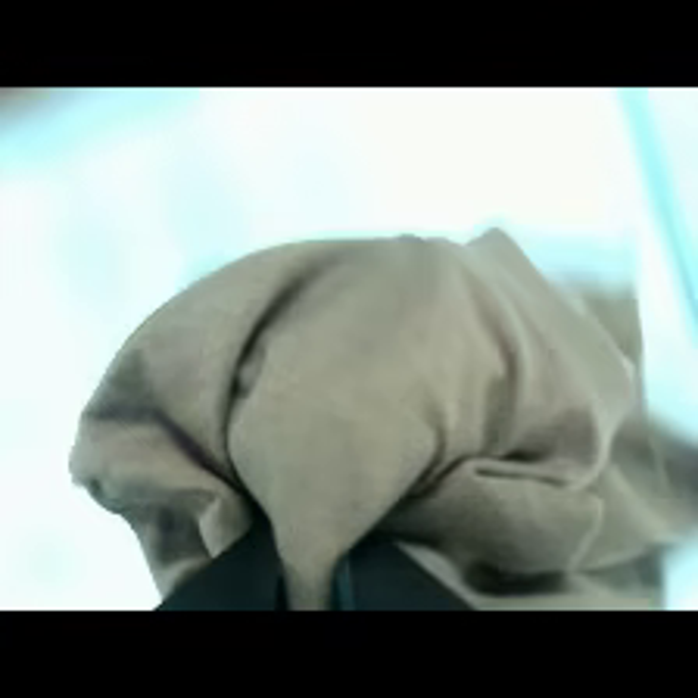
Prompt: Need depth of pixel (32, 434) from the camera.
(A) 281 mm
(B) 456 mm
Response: (B) 456 mm

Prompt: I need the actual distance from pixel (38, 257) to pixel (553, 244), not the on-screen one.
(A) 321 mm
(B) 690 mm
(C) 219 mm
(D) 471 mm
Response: (A) 321 mm

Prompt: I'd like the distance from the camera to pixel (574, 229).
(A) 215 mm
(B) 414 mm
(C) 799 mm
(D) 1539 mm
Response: (B) 414 mm

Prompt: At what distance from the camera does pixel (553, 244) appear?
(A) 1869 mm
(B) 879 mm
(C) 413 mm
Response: (C) 413 mm

